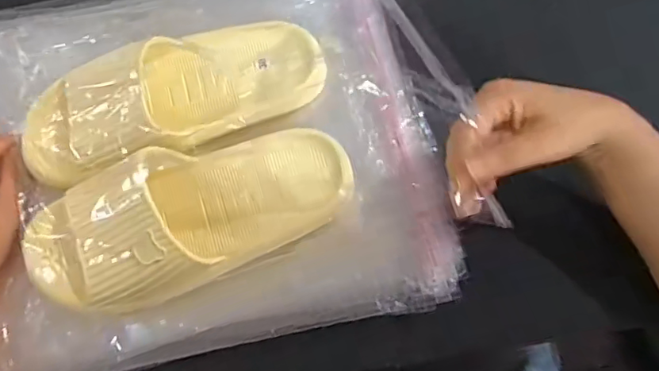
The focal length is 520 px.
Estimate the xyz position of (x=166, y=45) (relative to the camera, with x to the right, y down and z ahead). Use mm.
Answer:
(-137, -117, 415)

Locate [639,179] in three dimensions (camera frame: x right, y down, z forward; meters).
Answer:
(0.206, -0.006, 0.354)

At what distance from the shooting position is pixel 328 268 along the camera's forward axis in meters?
0.39

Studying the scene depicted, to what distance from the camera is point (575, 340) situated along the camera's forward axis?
638 millimetres

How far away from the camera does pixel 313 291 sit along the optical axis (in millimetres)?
395

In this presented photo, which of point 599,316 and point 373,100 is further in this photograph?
point 599,316

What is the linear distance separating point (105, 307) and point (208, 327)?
0.252ft

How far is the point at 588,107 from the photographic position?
0.35 meters

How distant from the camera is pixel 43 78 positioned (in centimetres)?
40.7

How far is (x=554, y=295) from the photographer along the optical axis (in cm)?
64.5

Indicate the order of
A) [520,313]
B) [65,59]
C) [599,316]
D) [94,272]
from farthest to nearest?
[520,313] → [599,316] → [65,59] → [94,272]

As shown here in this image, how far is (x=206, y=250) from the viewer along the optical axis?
402 mm

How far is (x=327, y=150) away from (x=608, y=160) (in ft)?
0.64

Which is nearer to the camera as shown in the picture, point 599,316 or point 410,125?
point 410,125

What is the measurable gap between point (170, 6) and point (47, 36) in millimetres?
104

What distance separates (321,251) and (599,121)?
0.21 metres

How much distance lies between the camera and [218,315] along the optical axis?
39.0 cm

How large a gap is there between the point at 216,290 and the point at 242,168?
0.09 metres

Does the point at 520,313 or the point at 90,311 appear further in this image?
the point at 520,313

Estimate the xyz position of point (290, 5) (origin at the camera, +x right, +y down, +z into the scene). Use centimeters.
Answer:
(-3.5, -16.0, 44.1)

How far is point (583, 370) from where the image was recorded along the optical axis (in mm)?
640

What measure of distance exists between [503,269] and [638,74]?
306 mm

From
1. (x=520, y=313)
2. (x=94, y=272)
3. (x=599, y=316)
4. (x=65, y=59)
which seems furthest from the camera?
(x=520, y=313)
